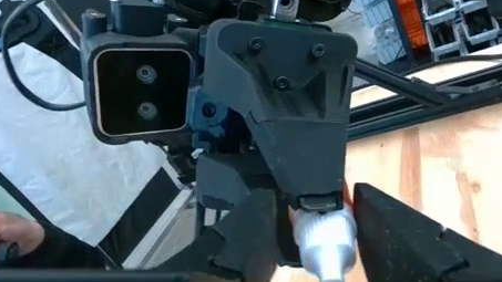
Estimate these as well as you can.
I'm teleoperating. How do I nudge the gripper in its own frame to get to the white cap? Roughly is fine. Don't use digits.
right by zero centimetres, down by zero centimetres, back by two centimetres
